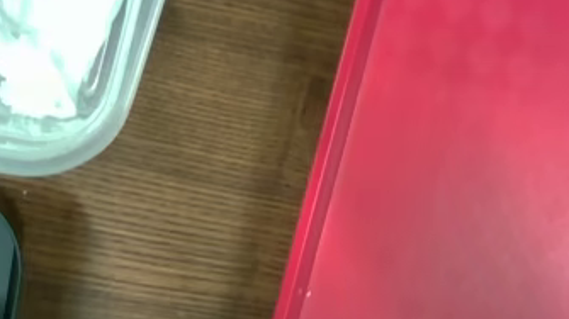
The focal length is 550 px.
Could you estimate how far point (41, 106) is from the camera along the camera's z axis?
188 mm

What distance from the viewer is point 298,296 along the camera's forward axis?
226 mm

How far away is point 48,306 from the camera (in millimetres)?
203

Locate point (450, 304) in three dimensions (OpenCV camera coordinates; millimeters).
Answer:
(72, 64, 245)

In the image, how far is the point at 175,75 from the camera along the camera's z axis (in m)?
0.207

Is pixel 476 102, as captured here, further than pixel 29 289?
Yes

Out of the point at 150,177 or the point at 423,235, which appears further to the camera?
the point at 423,235

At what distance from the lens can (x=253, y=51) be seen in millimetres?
213

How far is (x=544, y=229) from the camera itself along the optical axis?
0.252m

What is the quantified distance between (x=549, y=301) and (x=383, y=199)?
9.6 centimetres

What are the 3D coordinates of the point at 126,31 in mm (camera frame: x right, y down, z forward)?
(-57, -46, 198)

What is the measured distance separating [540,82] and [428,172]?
0.196 feet

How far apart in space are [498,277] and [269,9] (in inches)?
5.96

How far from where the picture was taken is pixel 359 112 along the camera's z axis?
0.224m

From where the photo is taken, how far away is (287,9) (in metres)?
0.215

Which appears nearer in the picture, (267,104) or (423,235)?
(267,104)

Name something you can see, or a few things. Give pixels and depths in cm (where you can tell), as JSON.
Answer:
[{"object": "clear tub", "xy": [114, 82]}, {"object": "red serving tray", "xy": [530, 148], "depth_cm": 24.5}]

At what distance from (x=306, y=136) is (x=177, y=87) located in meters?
0.054
